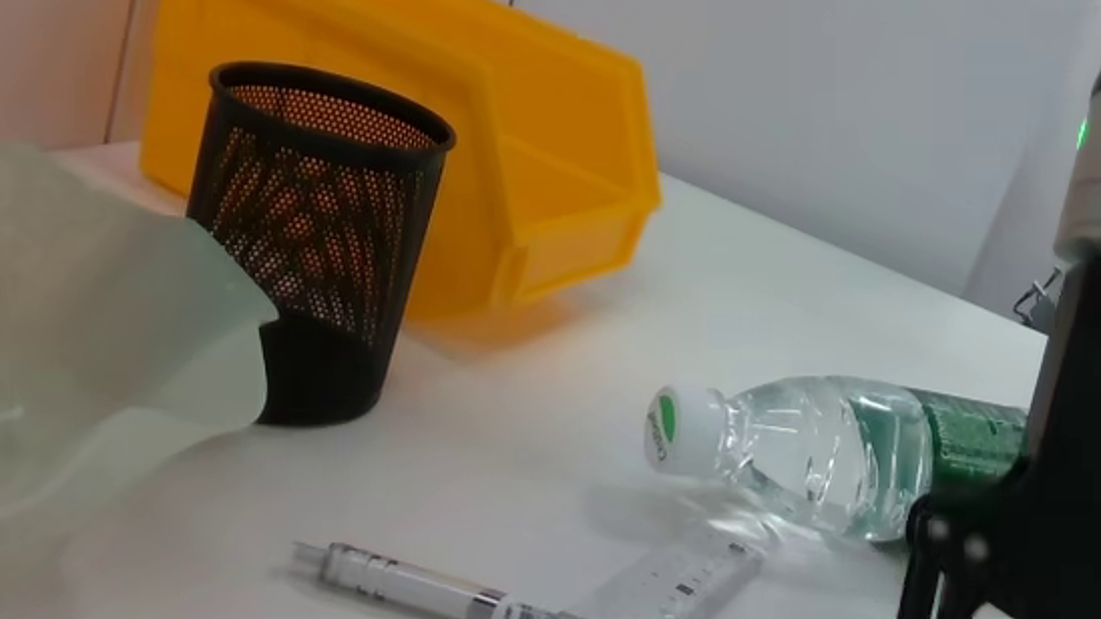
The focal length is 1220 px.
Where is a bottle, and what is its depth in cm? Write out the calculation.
Position in the image: (836, 455)
Opposite edges: (817, 528), (845, 378)
Apparent span = sqrt((845 - 817)^2 + (528 - 378)^2) = 153 px
Real span ≈ 5.7 cm
Distance from the camera = focal length * real span / apparent span = 1220 * 5.7 / 153 = 45.5 cm
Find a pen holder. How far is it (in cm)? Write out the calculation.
Position in the image: (318, 163)
Opposite edges: (189, 216), (410, 281)
Apparent span = sqrt((410 - 189)^2 + (281 - 216)^2) = 230 px
Real span ≈ 7.5 cm
Distance from the camera = focal length * real span / apparent span = 1220 * 7.5 / 230 = 39.8 cm
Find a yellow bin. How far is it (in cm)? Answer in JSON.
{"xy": [551, 183], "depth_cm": 62.0}
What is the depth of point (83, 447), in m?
0.270
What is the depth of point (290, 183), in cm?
39.0
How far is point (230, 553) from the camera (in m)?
0.348
